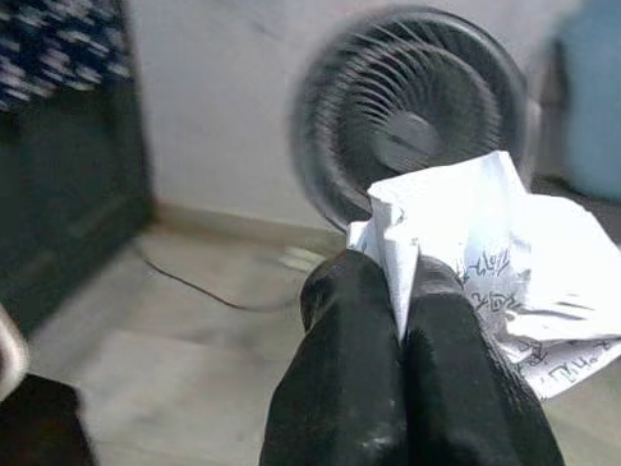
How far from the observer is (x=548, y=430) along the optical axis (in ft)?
0.193

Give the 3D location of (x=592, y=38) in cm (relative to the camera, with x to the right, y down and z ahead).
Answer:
(55.4, -38.2, 98.9)

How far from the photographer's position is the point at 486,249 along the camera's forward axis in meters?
0.100

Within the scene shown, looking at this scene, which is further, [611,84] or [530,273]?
[611,84]

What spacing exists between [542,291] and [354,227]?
3.8 cm

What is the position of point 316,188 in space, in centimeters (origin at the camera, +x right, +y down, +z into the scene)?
(0.7, -5.0, 58.8)

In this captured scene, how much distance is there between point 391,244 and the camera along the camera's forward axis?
0.255ft

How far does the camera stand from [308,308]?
0.252ft

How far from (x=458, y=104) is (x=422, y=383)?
51.3 cm

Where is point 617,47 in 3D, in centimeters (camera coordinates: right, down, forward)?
(59.5, -35.9, 96.9)

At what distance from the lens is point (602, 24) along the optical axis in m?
0.982

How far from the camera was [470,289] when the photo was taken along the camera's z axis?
10.0cm

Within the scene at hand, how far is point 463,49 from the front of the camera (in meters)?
0.512

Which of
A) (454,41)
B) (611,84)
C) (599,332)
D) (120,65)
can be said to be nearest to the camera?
(599,332)

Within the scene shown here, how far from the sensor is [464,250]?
3.97 inches

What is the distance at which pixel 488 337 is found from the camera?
0.213 feet

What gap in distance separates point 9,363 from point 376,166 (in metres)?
0.392

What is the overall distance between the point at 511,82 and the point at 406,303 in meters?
0.504

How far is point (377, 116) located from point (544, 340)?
0.474 m

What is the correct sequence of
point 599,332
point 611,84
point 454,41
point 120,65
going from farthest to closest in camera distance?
point 120,65 → point 611,84 → point 454,41 → point 599,332

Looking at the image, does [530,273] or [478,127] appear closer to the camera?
[530,273]

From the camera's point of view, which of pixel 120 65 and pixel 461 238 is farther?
pixel 120 65

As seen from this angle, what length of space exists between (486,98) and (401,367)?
0.514 m
